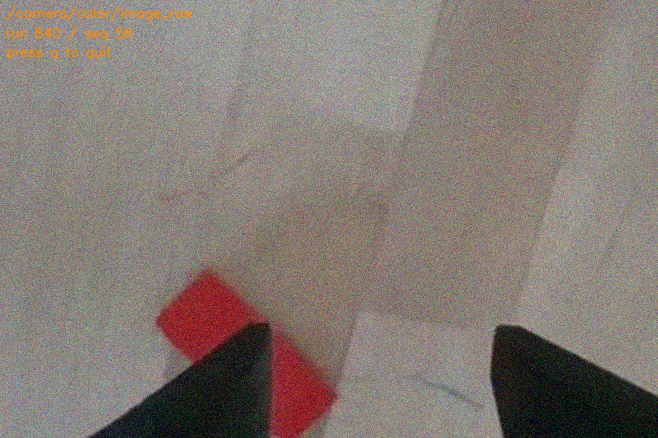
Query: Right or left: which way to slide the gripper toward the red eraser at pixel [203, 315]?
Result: left
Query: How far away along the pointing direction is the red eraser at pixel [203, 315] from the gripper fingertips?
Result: 0.051 metres in the pointing direction.
